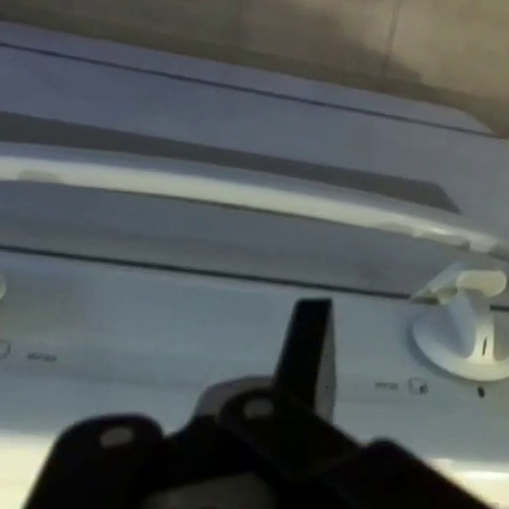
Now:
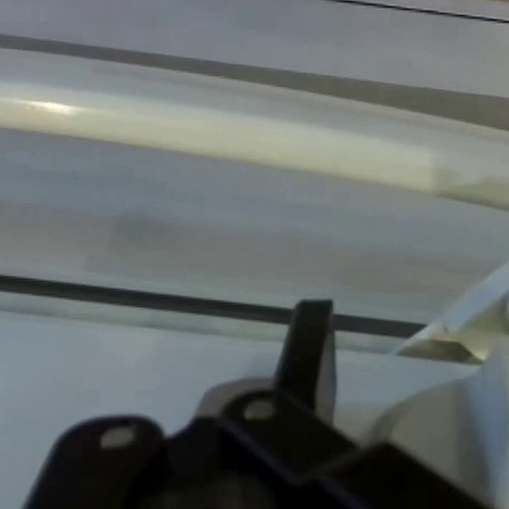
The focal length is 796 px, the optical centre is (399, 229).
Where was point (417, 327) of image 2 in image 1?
[402, 293]
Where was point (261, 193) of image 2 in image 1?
[297, 232]
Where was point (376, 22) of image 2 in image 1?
[286, 111]
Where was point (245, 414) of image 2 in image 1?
on the gripper
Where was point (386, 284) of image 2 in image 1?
[380, 276]
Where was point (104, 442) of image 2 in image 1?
on the gripper
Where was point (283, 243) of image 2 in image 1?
[324, 258]
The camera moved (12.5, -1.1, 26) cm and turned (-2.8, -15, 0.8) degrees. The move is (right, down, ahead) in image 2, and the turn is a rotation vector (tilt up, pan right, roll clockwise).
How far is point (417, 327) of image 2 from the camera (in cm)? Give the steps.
Same point in image 1: (402, 293)
Lens distortion: small
With the camera's turn undone = (402, 293) rotated by (2.8, 15, -0.8) degrees = (616, 254)
Disparity in x = 616 - 417 = 199 px
Pixels from centre = 616 - 399 = 217 px
Depth = (focal length · move right - pixels from centre · move ahead) / disparity = (796 · 12.5 - 217 · 26) / 199 = (9950 - 5642) / 199 = 4308 / 199 = 21.6 cm
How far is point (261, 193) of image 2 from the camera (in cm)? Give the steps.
Same point in image 1: (297, 232)
Lens distortion: small
With the camera's turn undone = (297, 232) rotated by (2.8, 15, -0.8) degrees = (506, 193)
Disparity in x = 506 - 261 = 245 px
Pixels from centre = 506 - 399 = 107 px
Depth = (focal length · move right - pixels from centre · move ahead) / disparity = (796 · 12.5 - 107 · 26) / 245 = (9950 - 2782) / 245 = 7168 / 245 = 29.3 cm
